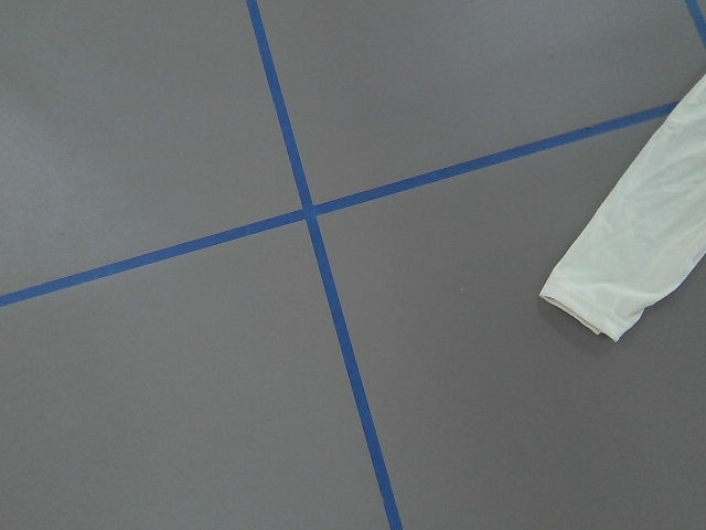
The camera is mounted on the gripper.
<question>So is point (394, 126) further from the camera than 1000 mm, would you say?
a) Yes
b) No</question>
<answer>b</answer>
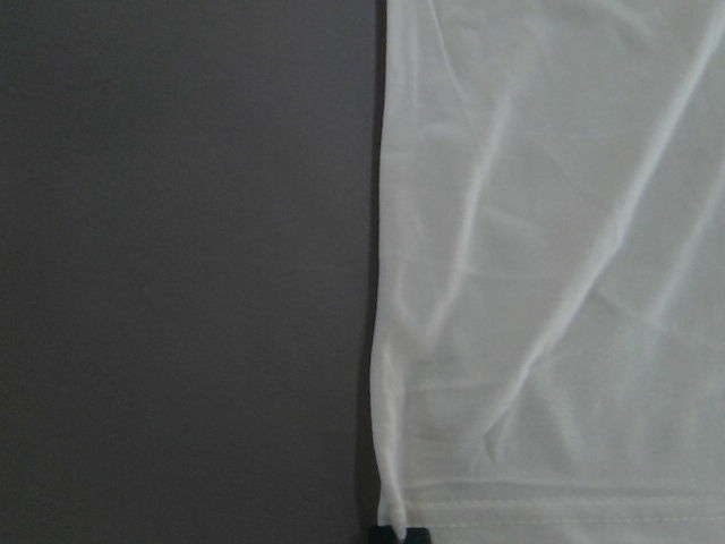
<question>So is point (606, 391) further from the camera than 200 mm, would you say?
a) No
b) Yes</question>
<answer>a</answer>
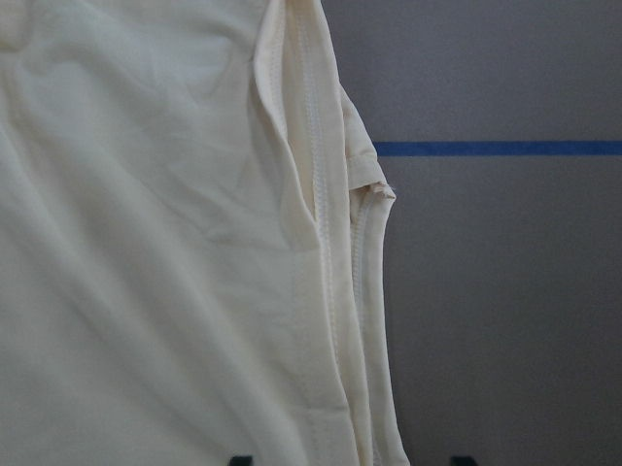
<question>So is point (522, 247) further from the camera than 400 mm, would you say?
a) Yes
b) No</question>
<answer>b</answer>
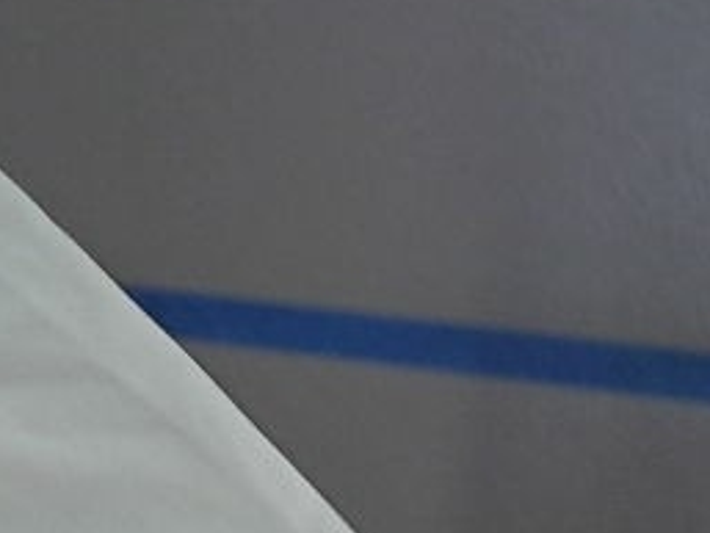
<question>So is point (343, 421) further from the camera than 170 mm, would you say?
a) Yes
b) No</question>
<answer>a</answer>
